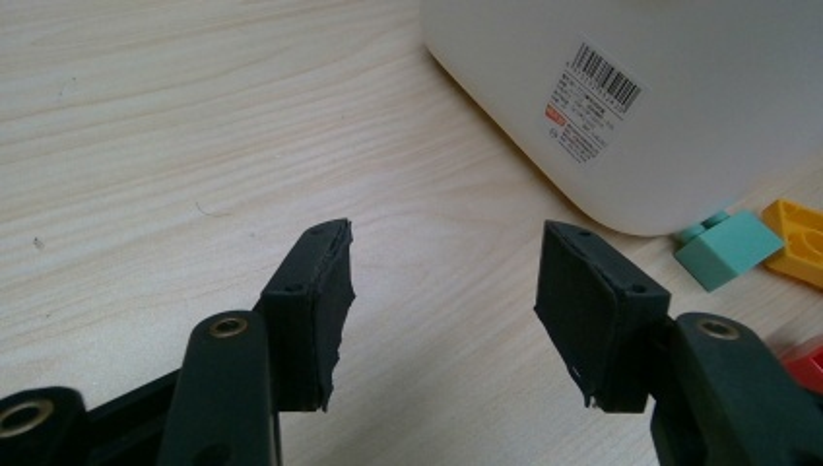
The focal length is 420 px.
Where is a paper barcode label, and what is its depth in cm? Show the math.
Position in the image: (594, 94)
Edge pixels: (559, 145), (614, 62)
Apparent span = sqrt((614 - 559)^2 + (145 - 62)^2) = 100 px
Actual span: about 3.5 cm
Depth = focal length * actual span / apparent span = 420 * 3.5 / 100 = 14.7 cm
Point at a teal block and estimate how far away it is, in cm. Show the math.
Position in the image: (730, 243)
Edge pixels: (688, 269), (759, 222)
Apparent span = sqrt((759 - 688)^2 + (269 - 222)^2) = 85 px
Actual span: about 3.4 cm
Depth = focal length * actual span / apparent span = 420 * 3.4 / 85 = 16.8 cm
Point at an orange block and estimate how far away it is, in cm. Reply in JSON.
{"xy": [796, 220], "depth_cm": 17.7}
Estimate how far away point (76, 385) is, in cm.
12.1
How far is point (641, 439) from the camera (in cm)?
13.0
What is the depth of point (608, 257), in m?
0.084
